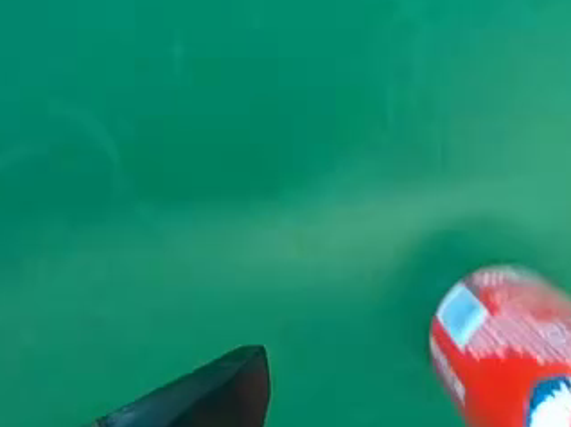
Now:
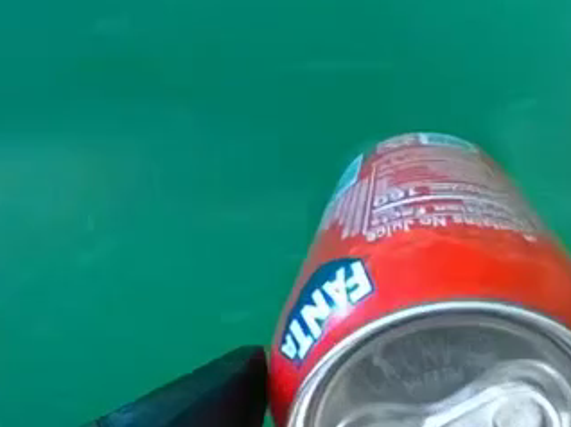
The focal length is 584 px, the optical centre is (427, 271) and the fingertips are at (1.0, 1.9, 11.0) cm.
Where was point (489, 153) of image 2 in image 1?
[549, 285]
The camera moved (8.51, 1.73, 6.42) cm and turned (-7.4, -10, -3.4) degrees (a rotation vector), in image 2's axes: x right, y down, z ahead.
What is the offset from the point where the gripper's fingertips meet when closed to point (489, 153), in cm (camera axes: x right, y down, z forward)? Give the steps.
Same point in image 1: (549, 285)
Lens distortion: small
Corrected for the turn = (549, 285) rotated by (7.4, 10, 3.4) degrees = (663, 219)
Disparity in x = 663 - 489 = 174 px
Pixels from centre = 663 - 427 = 236 px
Depth = (focal length · move right - pixels from centre · move ahead) / disparity = (584 · 8.51 - 236 · 6.42) / 174 = (4969.84 - 1515.12) / 174 = 3454.72 / 174 = 19.9 cm
Right of the camera = (x - centre x) · depth / focal length = (489 - 427) · 19.9 / 584 = 2.1 cm
Down from the camera = (y - centre y) · depth / focal length = (153 - 271) · 19.9 / 584 = -4.0 cm
From the fingertips = (right, down, depth) - fingertips = (2.1, -4.0, 19.9) - (1.0, 1.9, 11.0) = (1.1, -5.9, 8.9) cm
Would the fingertips close on that exact spot? no
